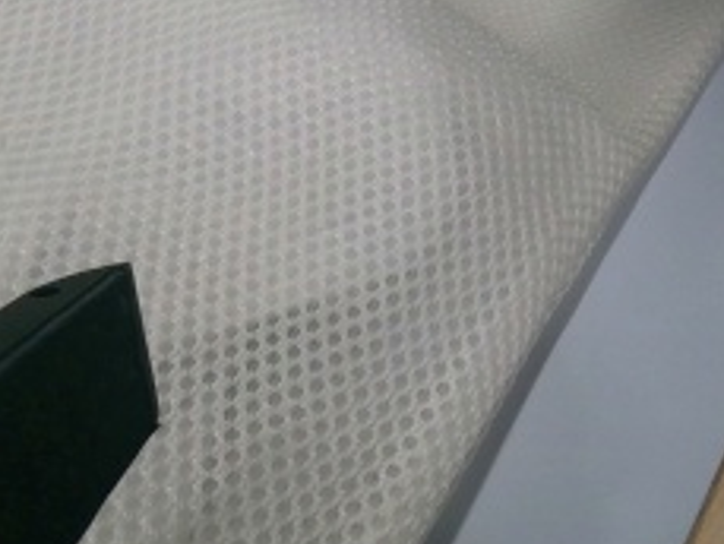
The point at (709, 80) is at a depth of 0.206m.
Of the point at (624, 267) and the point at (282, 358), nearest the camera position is the point at (282, 358).
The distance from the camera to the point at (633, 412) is 0.152m.
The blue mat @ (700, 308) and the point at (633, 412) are 0.035m apart.
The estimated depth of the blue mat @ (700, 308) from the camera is 0.165m.
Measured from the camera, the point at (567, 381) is 0.156m away.
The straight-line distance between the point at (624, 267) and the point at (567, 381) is 0.036m.
